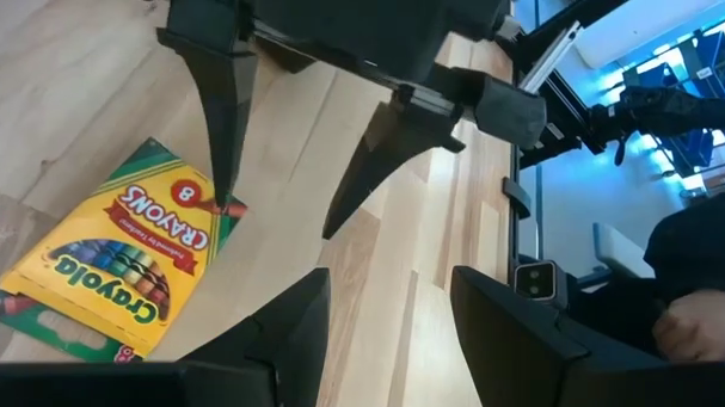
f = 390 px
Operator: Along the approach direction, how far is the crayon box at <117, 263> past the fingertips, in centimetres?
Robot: 7.6 centimetres
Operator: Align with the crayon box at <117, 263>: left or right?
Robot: left
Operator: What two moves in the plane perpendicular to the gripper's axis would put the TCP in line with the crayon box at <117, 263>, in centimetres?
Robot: left 13.2 centimetres / down 3.3 centimetres
